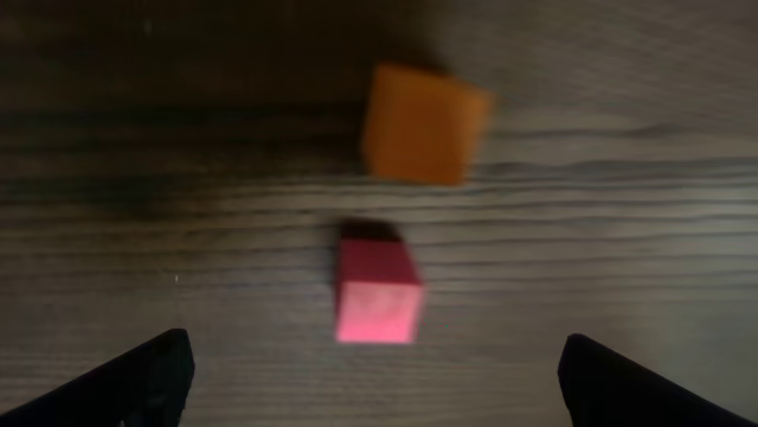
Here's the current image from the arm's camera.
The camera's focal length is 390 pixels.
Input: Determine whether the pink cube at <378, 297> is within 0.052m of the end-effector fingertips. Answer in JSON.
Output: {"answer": true}
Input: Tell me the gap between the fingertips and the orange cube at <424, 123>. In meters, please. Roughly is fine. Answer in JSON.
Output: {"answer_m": 0.06}
